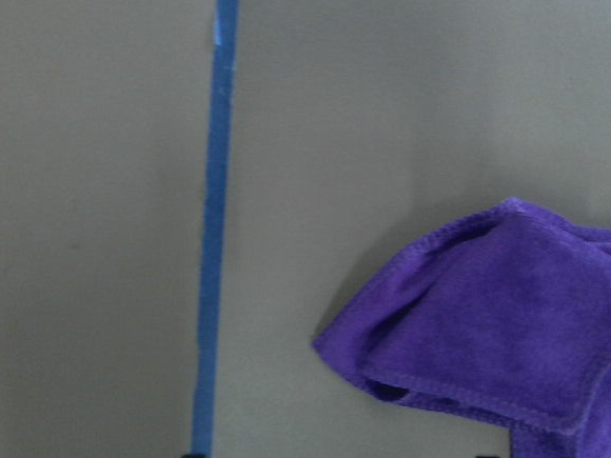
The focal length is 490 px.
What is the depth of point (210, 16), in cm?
22.0
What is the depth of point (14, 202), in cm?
22.2
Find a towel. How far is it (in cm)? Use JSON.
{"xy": [496, 321], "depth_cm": 20.3}
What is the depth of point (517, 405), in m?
0.207
